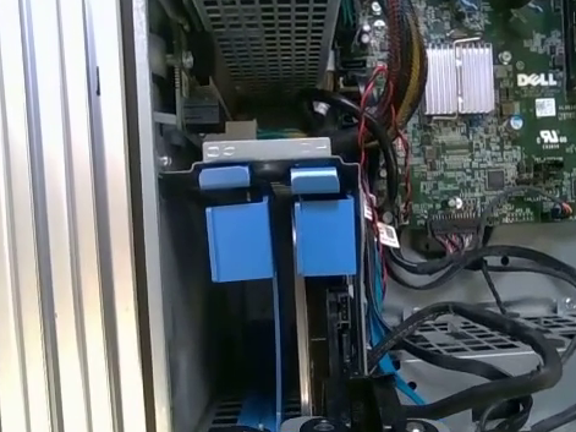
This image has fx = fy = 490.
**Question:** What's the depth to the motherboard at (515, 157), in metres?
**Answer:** 0.306 m

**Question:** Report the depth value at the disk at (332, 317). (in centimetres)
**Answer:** 17.4 cm

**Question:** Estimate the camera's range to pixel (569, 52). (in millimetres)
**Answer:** 304 mm

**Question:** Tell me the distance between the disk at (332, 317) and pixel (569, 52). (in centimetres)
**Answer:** 25.3 cm

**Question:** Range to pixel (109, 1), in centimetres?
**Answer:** 33.0 cm

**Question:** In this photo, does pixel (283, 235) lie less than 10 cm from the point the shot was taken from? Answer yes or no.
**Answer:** no

